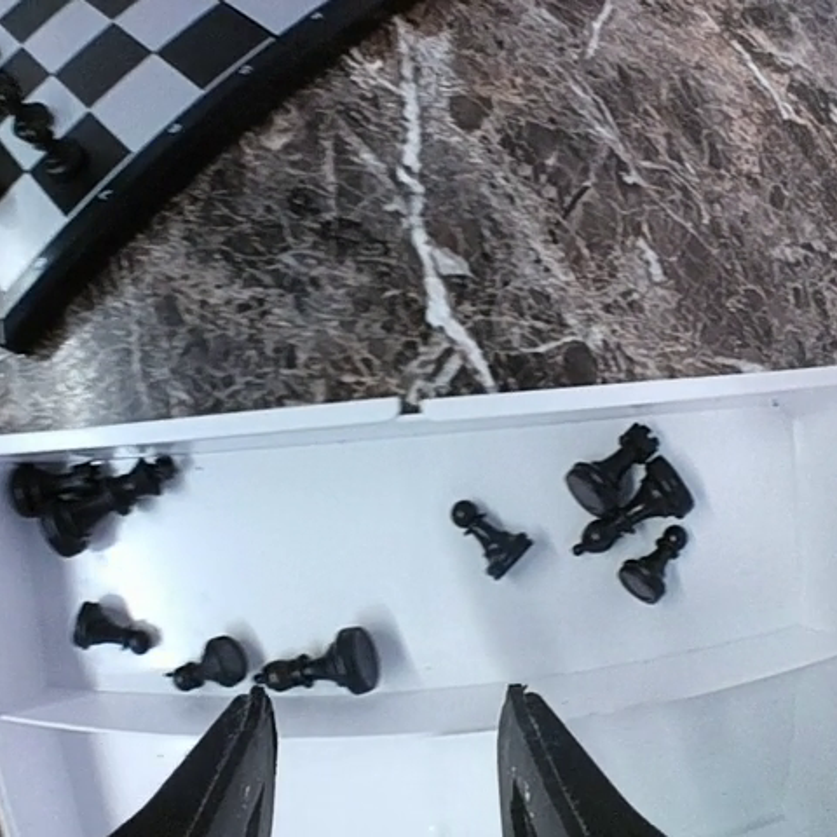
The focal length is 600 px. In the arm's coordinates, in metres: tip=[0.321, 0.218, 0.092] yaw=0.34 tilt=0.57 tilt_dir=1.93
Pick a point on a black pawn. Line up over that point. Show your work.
Black pawn: at (353, 666)
Spot straight below the gripper: (391, 628)
Offset right in the image ≈ -0.010 m
Offset up in the image ≈ -0.008 m
Image right, in the arm's axes = (cos(yaw), sin(yaw)) = (cos(0.34), sin(0.34)) = (0.943, 0.333)
Image up, in the arm's axes = (-sin(yaw), cos(yaw)) = (-0.333, 0.943)
Move = offset right * image right + offset up * image up = -0.010 * (0.943, 0.333) + (-0.008) * (-0.333, 0.943) = (-0.007, -0.011) m
New position = tip + move = (0.321, 0.218) + (-0.007, -0.011) = (0.314, 0.207) m
Length of the move = sqrt((-0.007)^2 + (-0.011)^2) = 0.013 m
Lined up before the move (within 0.02 m)? 0.013 < 0.02, so yes
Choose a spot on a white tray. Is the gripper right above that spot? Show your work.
White tray: at (743, 740)
Spot straight below the gripper: (391, 628)
Offset right in the image ≈ 0.121 m
Offset up in the image ≈ -0.049 m
Image right, in the arm's axes = (cos(yaw), sin(yaw)) = (cos(0.34), sin(0.34)) = (0.943, 0.333)
Image up, in the arm's axes = (-sin(yaw), cos(yaw)) = (-0.333, 0.943)
Move = offset right * image right + offset up * image up = 0.121 * (0.943, 0.333) + (-0.049) * (-0.333, 0.943) = (0.130, -0.006) m
New position = tip + move = (0.321, 0.218) + (0.130, -0.006) = (0.451, 0.212) m
Length of the move = sqrt(0.130^2 + (-0.006)^2) = 0.130 m
Lined up (within 0.02 m)? 0.130 >= 0.02, so no
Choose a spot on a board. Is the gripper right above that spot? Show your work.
Board: at (150, 82)
Spot straight below the gripper: (391, 628)
Offset right in the image ≈ -0.084 m
Offset up in the image ≈ 0.180 m
Image right, in the arm's axes = (cos(yaw), sin(yaw)) = (cos(0.34), sin(0.34)) = (0.943, 0.333)
Image up, in the arm's axes = (-sin(yaw), cos(yaw)) = (-0.333, 0.943)
Move = offset right * image right + offset up * image up = -0.084 * (0.943, 0.333) + 0.180 * (-0.333, 0.943) = (-0.139, 0.142) m
New position = tip + move = (0.321, 0.218) + (-0.139, 0.142) = (0.182, 0.360) m
Length of the move = sqrt((-0.139)^2 + 0.142^2) = 0.199 m
Lined up (within 0.02 m)? 0.199 >= 0.02, so no
